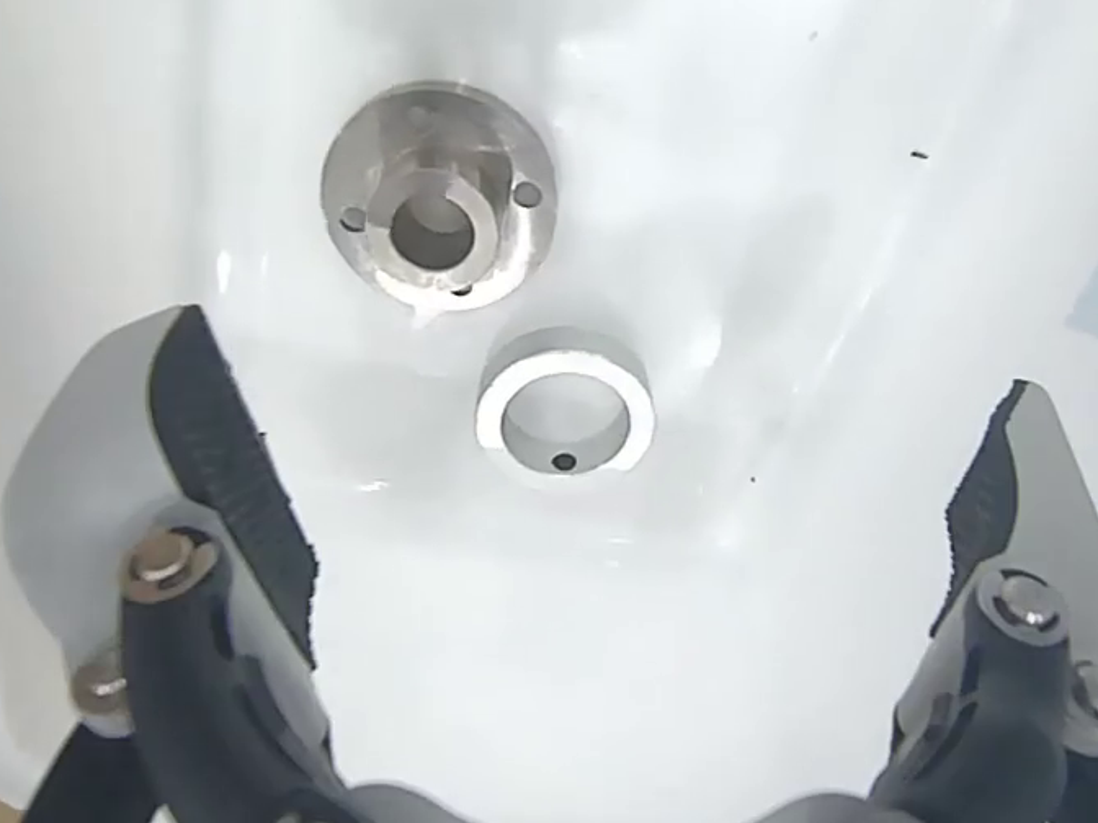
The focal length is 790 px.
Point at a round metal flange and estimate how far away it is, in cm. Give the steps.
Position in the image: (437, 180)
Opposite edges: (357, 113), (523, 279)
Span in pixels = √((523 - 357)² + (279 - 113)²) = 235 px
Real span ≈ 5.4 cm
Distance = focal length × real span / span in pixels = 790 × 5.4 / 235 = 18.2 cm
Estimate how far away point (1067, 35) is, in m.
0.185
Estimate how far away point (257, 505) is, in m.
0.100
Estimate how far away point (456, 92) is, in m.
0.177
